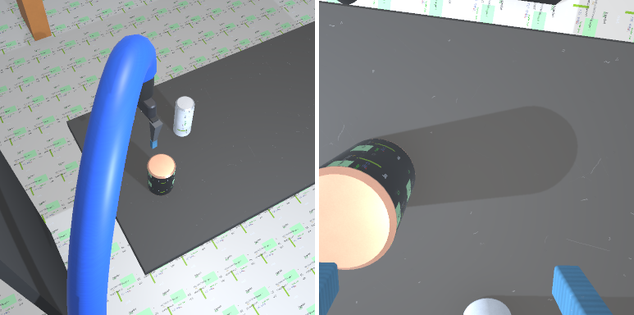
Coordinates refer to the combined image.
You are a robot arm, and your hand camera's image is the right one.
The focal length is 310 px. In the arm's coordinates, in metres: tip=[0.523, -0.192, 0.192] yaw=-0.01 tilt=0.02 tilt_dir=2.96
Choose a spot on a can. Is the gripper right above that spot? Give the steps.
Can: at (352, 204)
Where the gripper would land: (450, 165)
Gap right in the image ≈ -0.062 m
Gap up in the image ≈ 0.002 m
Image right, in the arm's axes = (cos(yaw), sin(yaw)) = (cos(-0.01), sin(-0.01)) = (1.000, -0.010)
Image up, in the arm's axes = (-sin(yaw), cos(yaw)) = (0.010, 1.000)
Move = gap right * image right + gap up * image up = -0.062 * (1.000, -0.010) + 0.002 * (0.010, 1.000) = (-0.062, 0.003) m
Goal = tip + move = (0.523, -0.192) + (-0.062, 0.003) = (0.461, -0.189) m
Length of the move = sqrt((-0.062)^2 + 0.003^2) = 0.062 m
Lined up (within 0.02 m)? 0.062 >= 0.02, so no
